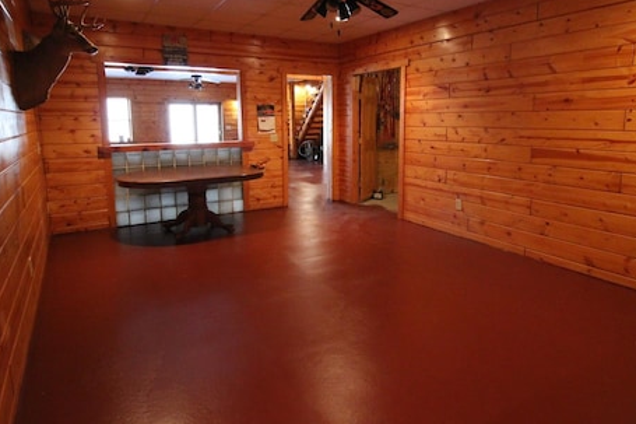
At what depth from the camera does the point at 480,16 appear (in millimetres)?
4299

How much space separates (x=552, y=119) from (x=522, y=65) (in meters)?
0.64

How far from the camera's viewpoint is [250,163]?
20.6ft

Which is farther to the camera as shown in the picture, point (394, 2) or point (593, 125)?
point (394, 2)

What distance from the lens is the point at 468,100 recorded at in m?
4.56

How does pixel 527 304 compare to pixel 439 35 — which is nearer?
pixel 527 304

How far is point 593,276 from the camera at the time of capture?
11.9 feet

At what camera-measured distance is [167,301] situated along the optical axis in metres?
3.29

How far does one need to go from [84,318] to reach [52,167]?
2782 millimetres

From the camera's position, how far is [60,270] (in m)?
3.95

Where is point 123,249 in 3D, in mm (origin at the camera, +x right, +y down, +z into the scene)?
(-2063, 390, 4562)

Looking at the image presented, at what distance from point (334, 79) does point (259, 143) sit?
168cm

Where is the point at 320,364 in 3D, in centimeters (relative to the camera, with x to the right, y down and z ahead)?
(2, 86, 244)

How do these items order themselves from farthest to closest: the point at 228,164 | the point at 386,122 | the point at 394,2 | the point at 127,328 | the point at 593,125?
the point at 386,122 > the point at 228,164 > the point at 394,2 > the point at 593,125 > the point at 127,328

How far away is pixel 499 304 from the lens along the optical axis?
3.16 metres

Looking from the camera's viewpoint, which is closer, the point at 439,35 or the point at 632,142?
the point at 632,142

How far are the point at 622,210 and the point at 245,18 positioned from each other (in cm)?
442

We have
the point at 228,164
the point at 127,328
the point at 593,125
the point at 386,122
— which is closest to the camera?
the point at 127,328

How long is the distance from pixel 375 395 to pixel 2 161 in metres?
2.29

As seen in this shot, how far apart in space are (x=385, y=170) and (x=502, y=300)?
4.64m

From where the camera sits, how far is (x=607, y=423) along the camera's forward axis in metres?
1.95

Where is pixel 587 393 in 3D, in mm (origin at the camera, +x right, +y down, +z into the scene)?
(1378, 922, 2145)

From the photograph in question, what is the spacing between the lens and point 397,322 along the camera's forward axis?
2899 mm
